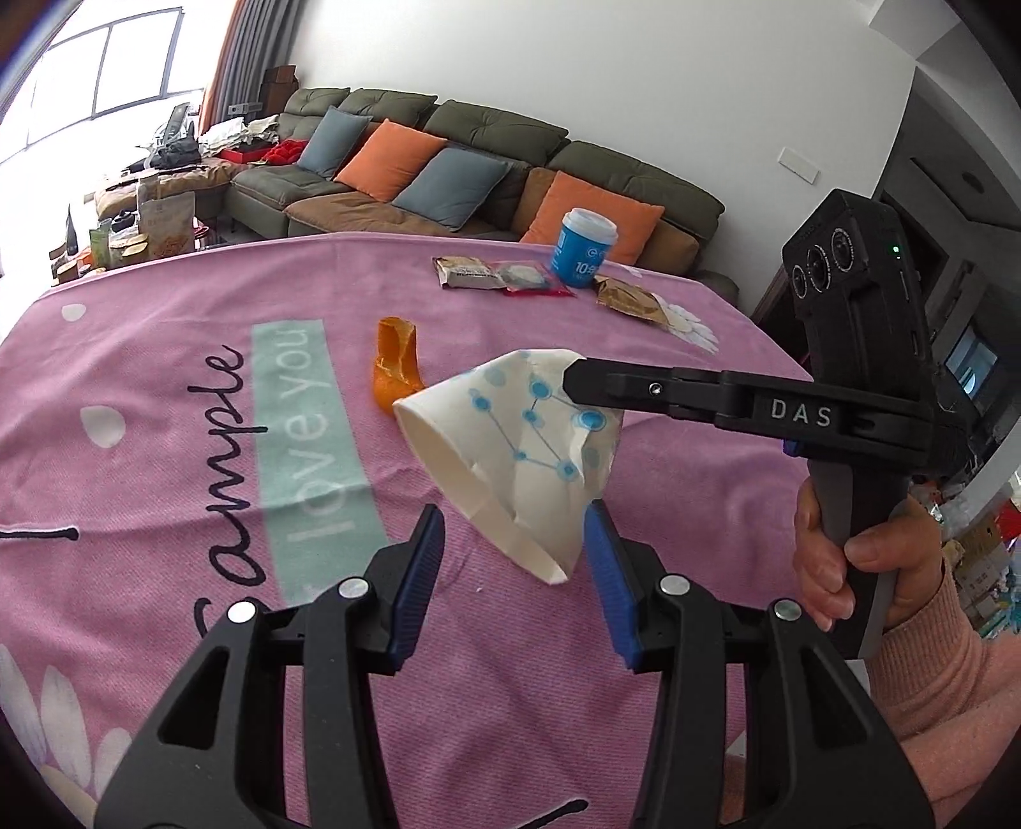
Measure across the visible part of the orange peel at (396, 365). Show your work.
True size: about 2.4 cm
Opposite edges: (372, 369), (417, 362)
Size in the image = sqrt((417 - 372)^2 + (369 - 362)^2) = 46 px
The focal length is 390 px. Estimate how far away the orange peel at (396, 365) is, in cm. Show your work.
Distance from the camera = focal length * true size / size in the image = 390 * 2.4 / 46 = 20.3 cm
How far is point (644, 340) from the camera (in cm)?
34.9
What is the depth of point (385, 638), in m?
0.07
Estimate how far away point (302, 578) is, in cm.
11.9
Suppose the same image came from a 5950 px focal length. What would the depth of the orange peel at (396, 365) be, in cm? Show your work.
Distance from the camera = focal length * true size / size in the image = 5950 * 2.4 / 46 = 310.4 cm
